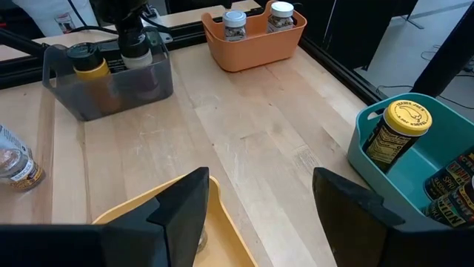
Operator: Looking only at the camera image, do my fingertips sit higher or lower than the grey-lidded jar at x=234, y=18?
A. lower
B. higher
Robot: A. lower
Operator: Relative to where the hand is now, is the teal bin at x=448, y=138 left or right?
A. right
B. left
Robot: A. right
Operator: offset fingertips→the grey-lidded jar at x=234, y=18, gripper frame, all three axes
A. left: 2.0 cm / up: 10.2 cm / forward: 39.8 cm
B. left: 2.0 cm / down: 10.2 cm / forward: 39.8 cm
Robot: A. left: 2.0 cm / up: 10.2 cm / forward: 39.8 cm
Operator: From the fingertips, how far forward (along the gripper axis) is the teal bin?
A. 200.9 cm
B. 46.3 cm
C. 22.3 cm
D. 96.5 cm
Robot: C. 22.3 cm
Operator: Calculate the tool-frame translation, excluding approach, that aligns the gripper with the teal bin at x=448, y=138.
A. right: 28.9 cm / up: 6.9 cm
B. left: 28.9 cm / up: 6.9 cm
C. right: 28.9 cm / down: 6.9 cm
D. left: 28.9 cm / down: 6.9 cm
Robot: C. right: 28.9 cm / down: 6.9 cm
